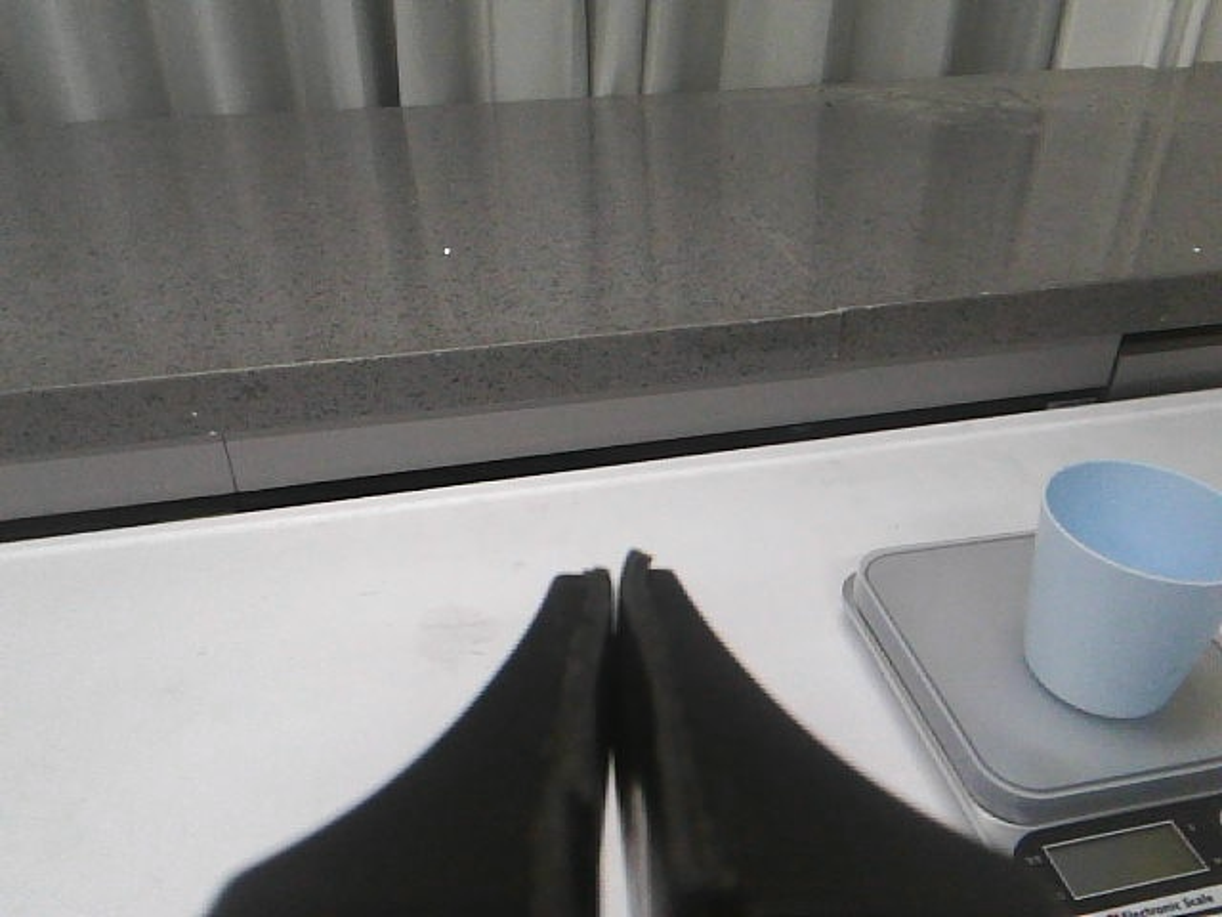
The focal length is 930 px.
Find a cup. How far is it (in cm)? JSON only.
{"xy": [1110, 564], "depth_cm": 33.5}
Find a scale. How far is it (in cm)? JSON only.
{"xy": [1100, 803], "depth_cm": 35.5}
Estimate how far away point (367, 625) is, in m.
0.475
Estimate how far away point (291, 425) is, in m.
0.538
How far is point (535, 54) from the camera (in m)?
1.070
